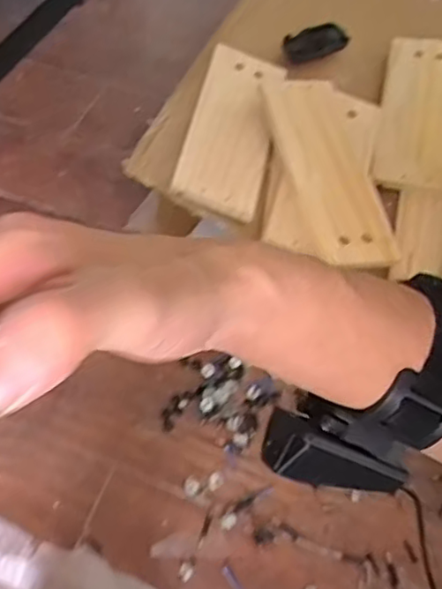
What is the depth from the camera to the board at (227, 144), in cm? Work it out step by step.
Opposite edges: (257, 58), (207, 211)
Real size across the view ~ 22.2 cm
Size in the image = sqrt((257 - 207)**2 + (211 - 58)**2) = 161 px
Focal length ~ 640 px
Distance from the camera = focal length * real size / size in the image = 640 * 22.2 / 161 = 88.2 cm
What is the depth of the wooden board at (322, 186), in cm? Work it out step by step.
Opposite edges: (296, 80), (359, 267)
Real size across the view ~ 26.3 cm
Size in the image = sqrt((359 - 296)**2 + (267 - 80)**2) = 197 px
Distance from the camera = focal length * real size / size in the image = 640 * 26.3 / 197 = 85.4 cm
